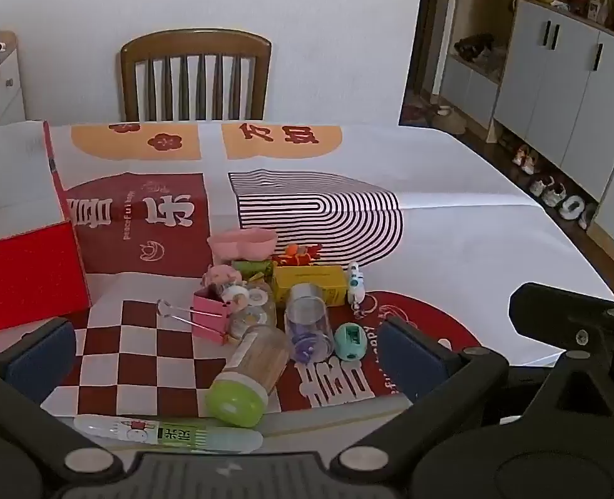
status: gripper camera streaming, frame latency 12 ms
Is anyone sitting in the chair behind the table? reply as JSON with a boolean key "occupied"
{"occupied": false}
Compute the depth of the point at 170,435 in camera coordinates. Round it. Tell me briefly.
The point at 170,435 sits about 31 centimetres away.
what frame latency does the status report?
12 ms
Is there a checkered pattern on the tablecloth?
yes
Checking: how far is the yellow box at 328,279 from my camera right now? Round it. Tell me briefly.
The camera is 46 centimetres from the yellow box at 328,279.
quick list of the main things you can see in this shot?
chair, table with printed cloth, pink binder clip, yellow box, green-capped bottle, clear containers, red box, shoes, cabinets
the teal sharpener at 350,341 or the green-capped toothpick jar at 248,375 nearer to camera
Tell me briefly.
The green-capped toothpick jar, I think.
